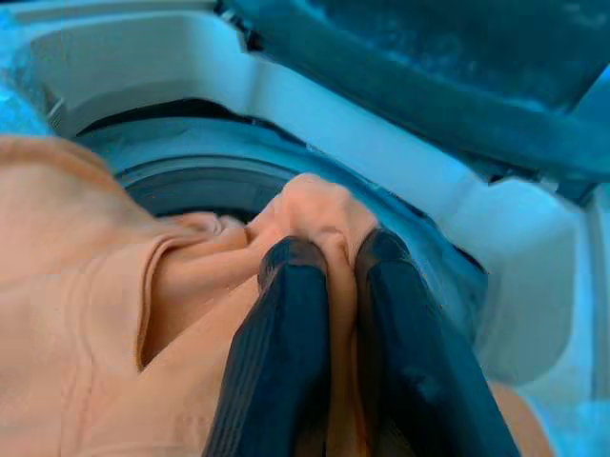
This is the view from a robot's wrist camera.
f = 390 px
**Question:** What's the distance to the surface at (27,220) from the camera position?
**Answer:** 13 centimetres

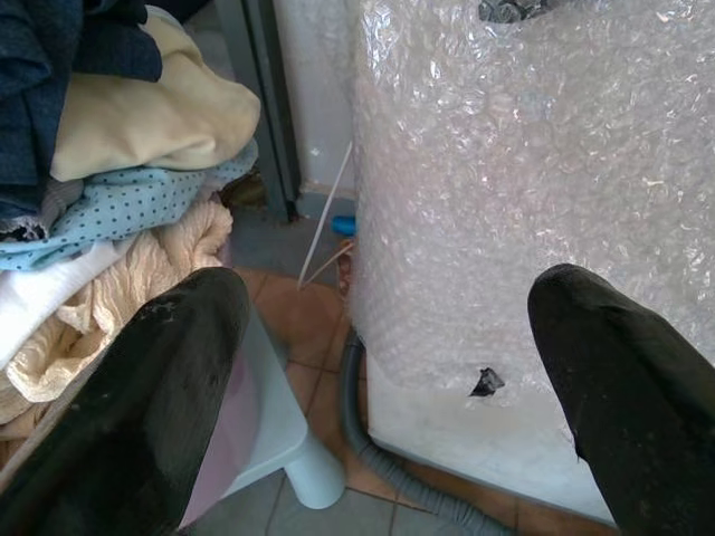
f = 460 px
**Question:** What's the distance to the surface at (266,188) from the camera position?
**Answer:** 103 centimetres

